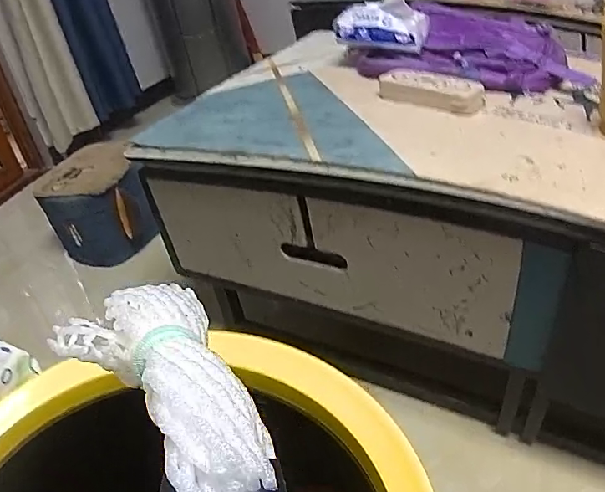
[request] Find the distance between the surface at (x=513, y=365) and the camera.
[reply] around 652 millimeters
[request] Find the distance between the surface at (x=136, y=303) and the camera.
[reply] around 160 millimeters
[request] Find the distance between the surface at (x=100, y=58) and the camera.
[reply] around 1960 millimeters
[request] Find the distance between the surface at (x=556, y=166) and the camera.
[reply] around 557 millimeters
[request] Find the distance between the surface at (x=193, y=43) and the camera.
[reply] around 2153 millimeters
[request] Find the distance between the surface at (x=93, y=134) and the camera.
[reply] around 2123 millimeters
